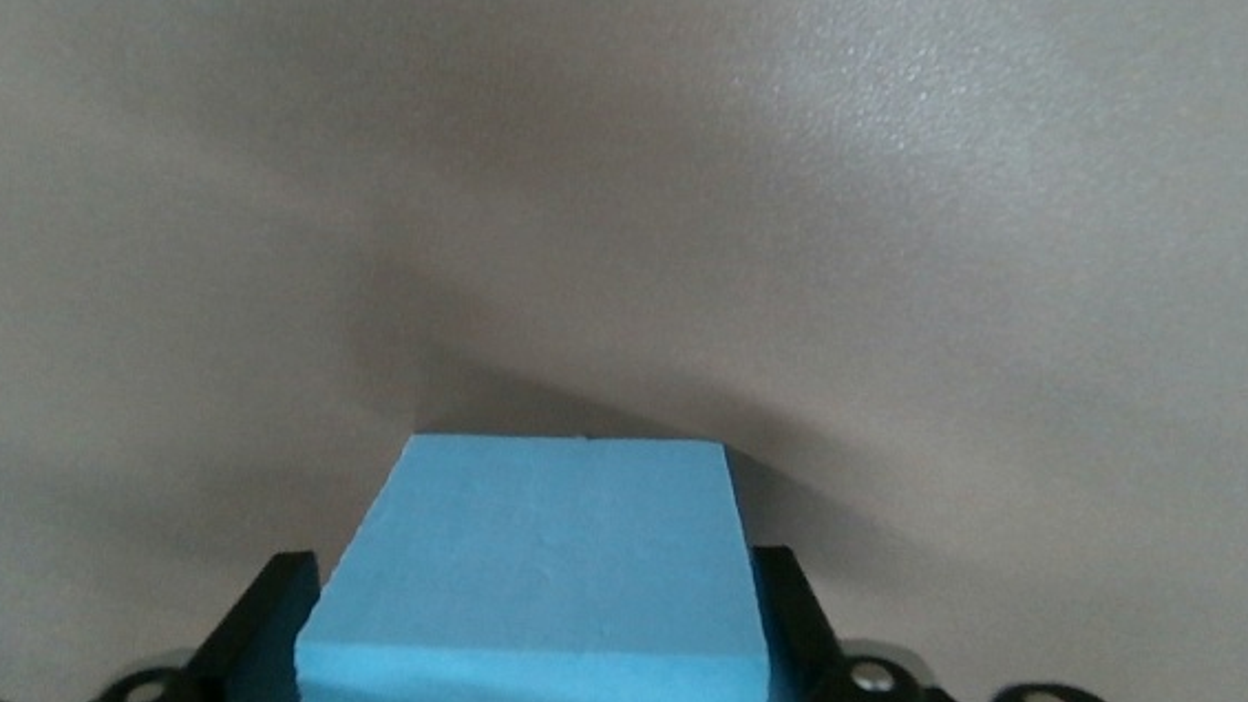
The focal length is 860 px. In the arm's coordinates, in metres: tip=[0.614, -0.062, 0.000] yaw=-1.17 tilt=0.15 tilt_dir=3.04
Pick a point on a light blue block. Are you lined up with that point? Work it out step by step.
Light blue block: pixel (533, 619)
Where the gripper would land: (537, 560)
Error right in the picture: about 0.007 m
Error up in the picture: about 0.026 m (measured in the arm's xy plane; from this camera angle, the point appears below the landing spot)
Picture right, in the arm's axes = (cos(yaw), sin(yaw)) = (cos(-1.17), sin(-1.17)) = (0.390, -0.921)
Picture up, in the arm's axes = (-sin(yaw), cos(yaw)) = (0.921, 0.390)
Move = error right * picture right + error up * picture up = 0.007 * (0.390, -0.921) + 0.026 * (0.921, 0.390) = (0.027, 0.004) m
New position = tip + move = (0.614, -0.062) + (0.027, 0.004) = (0.641, -0.058) m
Distance to move = sqrt(0.027^2 + 0.004^2) = 0.027 m
Lined up (within 0.02 m)? 0.027 >= 0.02, so no
